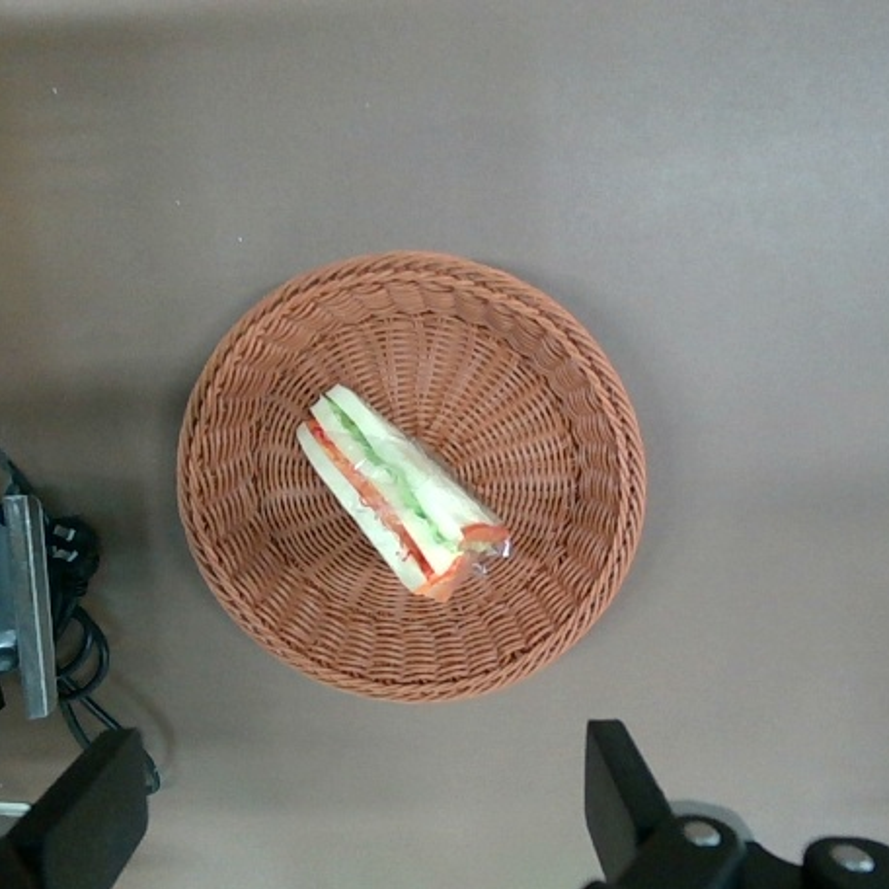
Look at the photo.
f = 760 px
**Of the sandwich and the round reddish-brown basket, which one is farther from the camera? Answer in JSON.**
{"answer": "round reddish-brown basket"}

**To pick up the round reddish-brown basket, how wide is it across in centimeters? Answer in JSON.**
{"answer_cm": 29.4}

